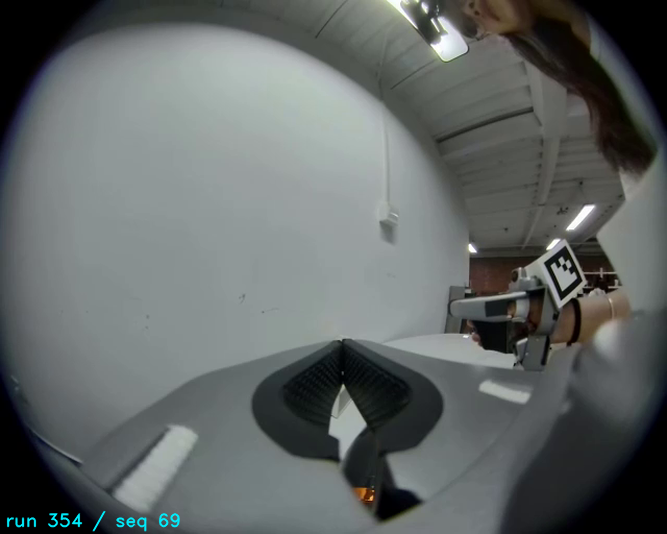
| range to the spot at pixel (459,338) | 26.5 inches |
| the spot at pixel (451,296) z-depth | 44.2 inches |
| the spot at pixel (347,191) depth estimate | 21.0 inches |
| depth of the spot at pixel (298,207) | 17.0 inches |
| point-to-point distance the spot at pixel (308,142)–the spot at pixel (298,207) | 9.7 inches |
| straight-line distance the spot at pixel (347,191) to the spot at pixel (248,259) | 15.8 inches |
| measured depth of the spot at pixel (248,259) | 14.1 inches |
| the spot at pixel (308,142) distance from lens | 17.5 inches |
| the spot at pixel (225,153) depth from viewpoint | 12.3 inches |
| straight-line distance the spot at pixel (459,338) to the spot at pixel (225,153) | 48.7 inches |
